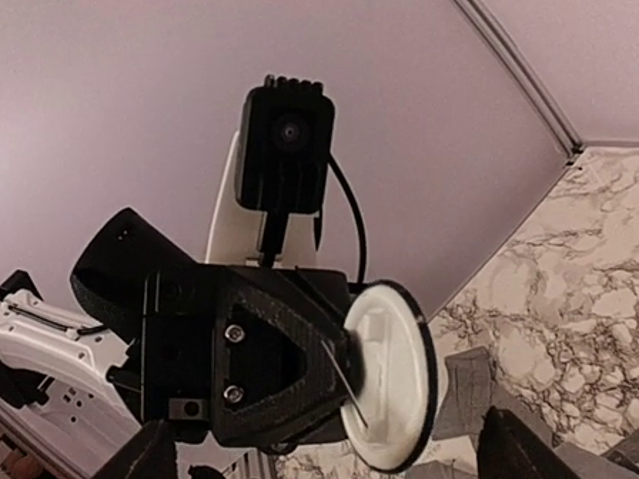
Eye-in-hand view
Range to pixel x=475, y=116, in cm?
Its depth is about 75.7 centimeters.
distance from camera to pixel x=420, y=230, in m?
Approximately 0.765 meters.
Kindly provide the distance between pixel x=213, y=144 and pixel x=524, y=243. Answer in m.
Best guess: 0.470 meters.
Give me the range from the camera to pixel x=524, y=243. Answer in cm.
It's 66.8 centimeters away.
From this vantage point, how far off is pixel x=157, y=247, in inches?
Somewhere near 10.1 inches.
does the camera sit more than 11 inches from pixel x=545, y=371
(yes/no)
yes
